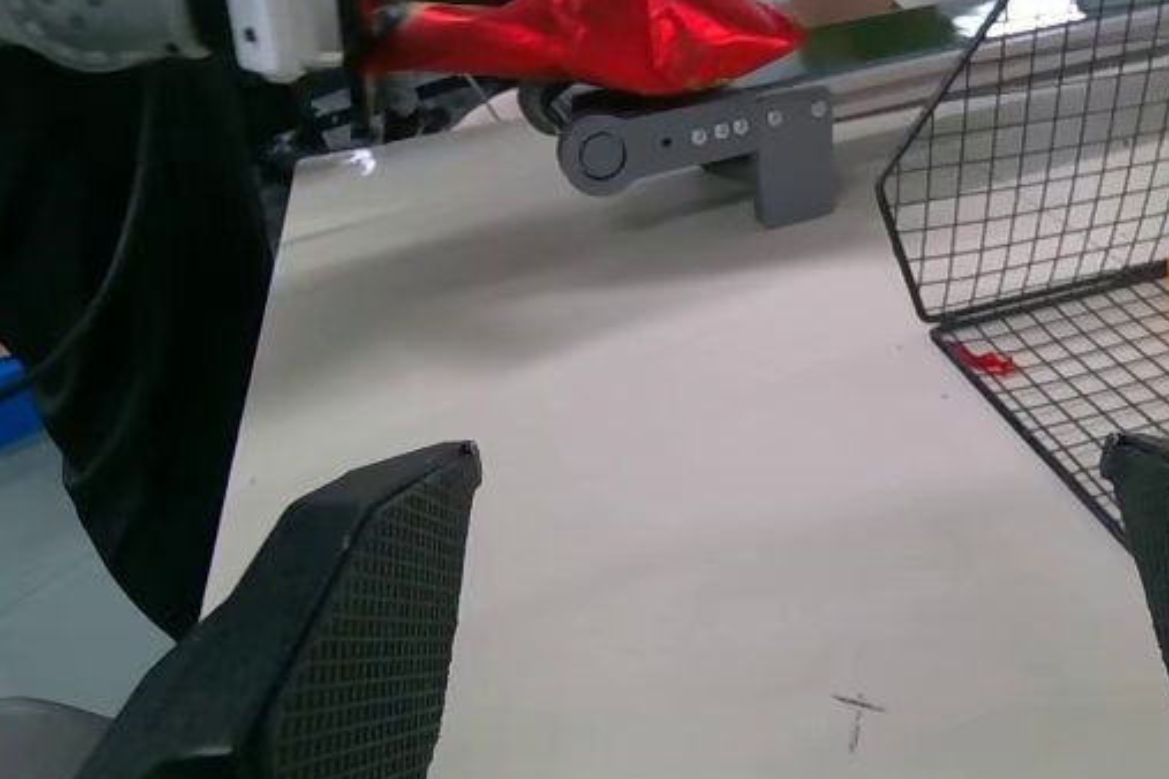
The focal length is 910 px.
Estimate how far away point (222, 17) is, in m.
0.368
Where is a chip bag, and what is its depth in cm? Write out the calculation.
Location: (630, 21)
Edges: (388, 0), (802, 37)
Apparent size = sqrt((802 - 388)^2 + (37 - 0)^2) = 416 px
True size: about 19.0 cm
Depth = focal length * true size / apparent size = 910 * 19.0 / 416 = 41.6 cm
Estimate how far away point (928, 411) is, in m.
0.346
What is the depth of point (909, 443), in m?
0.332
